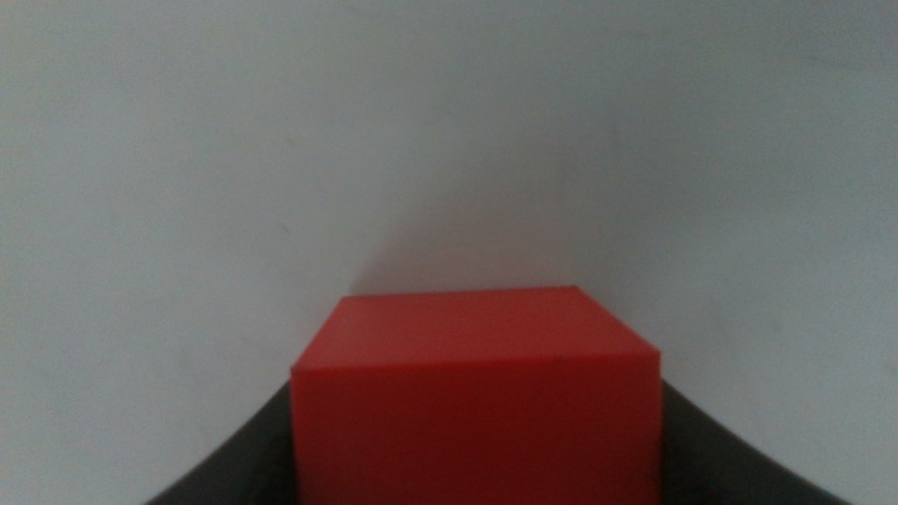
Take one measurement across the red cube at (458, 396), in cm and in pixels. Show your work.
Real size ~ 5.3 cm
Endpoints: (292, 396), (660, 396)
Apparent size = 660 - 292 = 368 px
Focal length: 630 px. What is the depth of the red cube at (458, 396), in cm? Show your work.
Depth = focal length * real size / apparent size = 630 * 5.3 / 368 = 9.1 cm
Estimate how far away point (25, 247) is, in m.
0.13
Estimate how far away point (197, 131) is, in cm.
13.1
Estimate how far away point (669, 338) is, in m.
0.14
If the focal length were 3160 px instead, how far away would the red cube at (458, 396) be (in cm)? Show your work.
Depth = focal length * real size / apparent size = 3160 * 5.3 / 368 = 45.5 cm
